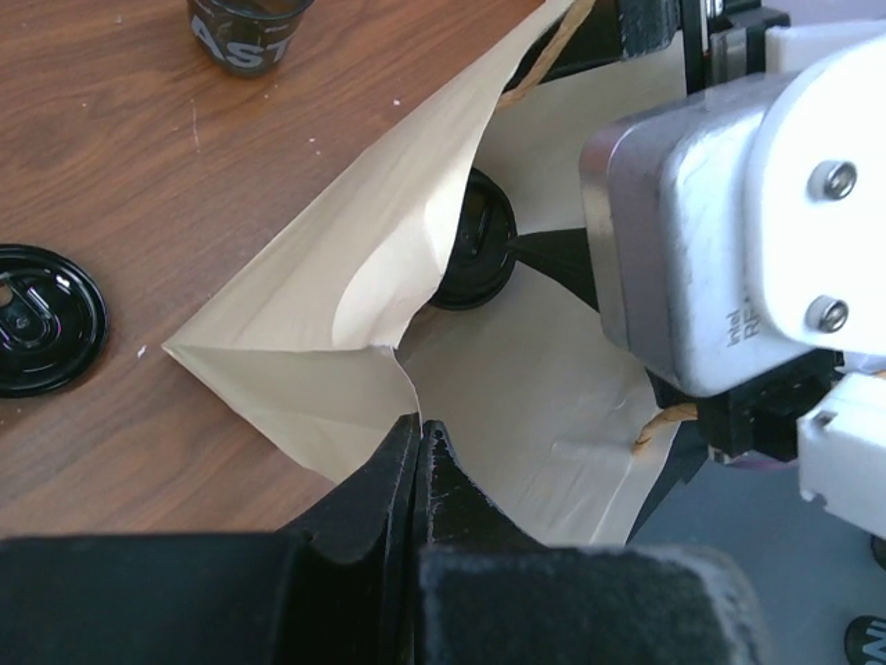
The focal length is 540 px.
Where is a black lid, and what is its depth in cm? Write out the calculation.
Position in the image: (53, 315)
Endpoints: (53, 254), (53, 388)
Size in pixels = 388 - 254 = 134 px
Actual size: about 8.0 cm
Depth = focal length * actual size / size in pixels = 540 * 8.0 / 134 = 32.2 cm
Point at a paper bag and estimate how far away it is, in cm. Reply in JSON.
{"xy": [321, 312], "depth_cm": 15.6}
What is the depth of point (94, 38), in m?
0.362
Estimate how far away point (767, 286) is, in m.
0.071
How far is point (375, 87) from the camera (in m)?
0.445
